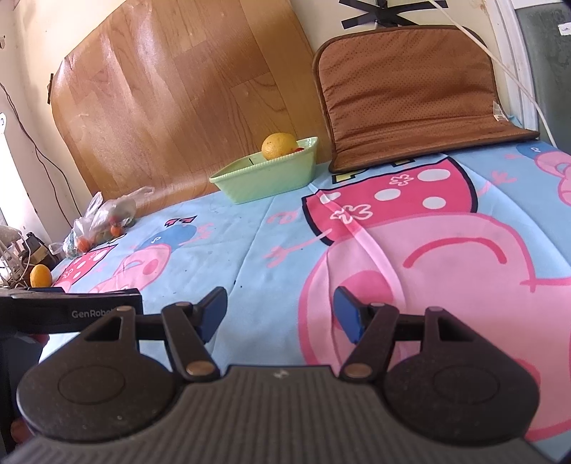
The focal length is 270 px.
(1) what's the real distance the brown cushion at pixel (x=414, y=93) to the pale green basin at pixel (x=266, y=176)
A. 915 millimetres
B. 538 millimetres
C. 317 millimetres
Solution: C
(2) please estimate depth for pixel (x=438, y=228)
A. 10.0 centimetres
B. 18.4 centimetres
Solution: B
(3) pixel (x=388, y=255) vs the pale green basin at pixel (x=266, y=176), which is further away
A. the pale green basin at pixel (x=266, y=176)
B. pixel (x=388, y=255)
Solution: A
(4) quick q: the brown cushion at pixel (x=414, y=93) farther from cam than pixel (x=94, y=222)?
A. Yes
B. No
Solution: B
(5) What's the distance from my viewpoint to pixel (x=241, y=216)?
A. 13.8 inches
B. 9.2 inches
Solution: A
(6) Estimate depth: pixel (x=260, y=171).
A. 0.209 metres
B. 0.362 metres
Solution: B
